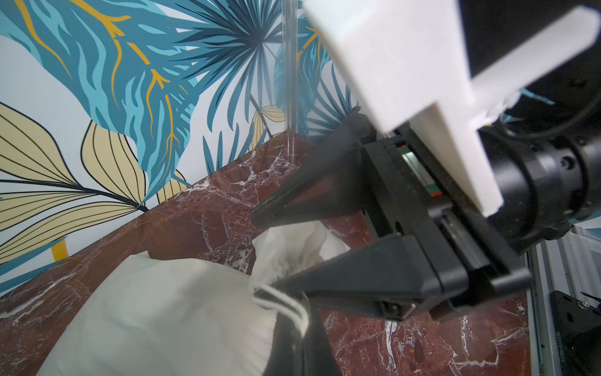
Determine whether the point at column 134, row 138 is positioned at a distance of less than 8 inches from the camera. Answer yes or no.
no
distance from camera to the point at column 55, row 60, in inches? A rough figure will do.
The camera is separated from the point at column 55, row 60 by 12 inches.
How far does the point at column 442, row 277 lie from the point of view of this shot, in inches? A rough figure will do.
Along the camera's viewing axis, the point at column 442, row 277 is 3 inches out.
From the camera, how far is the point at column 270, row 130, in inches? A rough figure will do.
The distance between the camera and the point at column 270, row 130 comes out to 30 inches.
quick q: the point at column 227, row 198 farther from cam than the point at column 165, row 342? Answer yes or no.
yes
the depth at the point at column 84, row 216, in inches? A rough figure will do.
In this image, the depth of the point at column 84, row 216 is roughly 16 inches.
